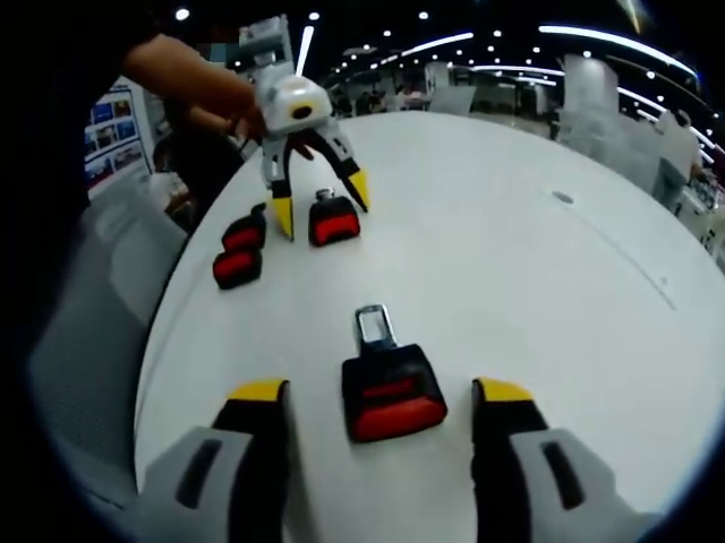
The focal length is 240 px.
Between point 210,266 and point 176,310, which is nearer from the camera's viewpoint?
point 176,310

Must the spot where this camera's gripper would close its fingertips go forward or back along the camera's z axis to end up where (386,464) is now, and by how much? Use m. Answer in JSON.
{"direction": "back", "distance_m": 0.027}

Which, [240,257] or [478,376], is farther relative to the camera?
[240,257]

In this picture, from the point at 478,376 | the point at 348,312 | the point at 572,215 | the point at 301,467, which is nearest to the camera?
the point at 301,467

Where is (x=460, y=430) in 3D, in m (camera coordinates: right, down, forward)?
(0.050, 0.086, 0.106)

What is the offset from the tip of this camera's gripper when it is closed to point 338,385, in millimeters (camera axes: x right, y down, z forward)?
(-25, 7, 13)

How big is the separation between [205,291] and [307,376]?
173 mm

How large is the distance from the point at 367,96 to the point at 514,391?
22.426ft

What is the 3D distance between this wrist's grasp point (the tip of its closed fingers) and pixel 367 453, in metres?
0.041

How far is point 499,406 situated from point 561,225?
10.79 inches

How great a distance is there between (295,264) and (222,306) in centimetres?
8.7

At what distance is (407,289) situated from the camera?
0.190m

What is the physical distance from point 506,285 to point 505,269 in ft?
0.065

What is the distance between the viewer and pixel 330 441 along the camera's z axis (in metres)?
0.111

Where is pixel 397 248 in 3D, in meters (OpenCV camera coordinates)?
(0.025, -0.028, 0.230)

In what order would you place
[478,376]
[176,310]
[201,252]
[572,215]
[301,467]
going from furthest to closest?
1. [201,252]
2. [572,215]
3. [176,310]
4. [478,376]
5. [301,467]

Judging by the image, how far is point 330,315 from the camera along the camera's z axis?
181 millimetres

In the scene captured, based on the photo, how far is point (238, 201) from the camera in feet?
1.386

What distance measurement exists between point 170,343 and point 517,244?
0.373 m

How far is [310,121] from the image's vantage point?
0.722ft

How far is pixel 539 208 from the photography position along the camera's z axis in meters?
0.261

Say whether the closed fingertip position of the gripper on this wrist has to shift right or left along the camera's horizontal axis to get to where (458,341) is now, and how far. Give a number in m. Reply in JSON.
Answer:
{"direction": "right", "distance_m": 0.055}

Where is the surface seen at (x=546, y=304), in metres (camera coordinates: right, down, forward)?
(0.143, 0.023, 0.156)

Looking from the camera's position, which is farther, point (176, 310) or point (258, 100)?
point (176, 310)

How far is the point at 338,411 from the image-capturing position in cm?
12.5

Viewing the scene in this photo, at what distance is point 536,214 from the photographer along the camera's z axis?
25.1 cm

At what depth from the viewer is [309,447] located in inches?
4.29
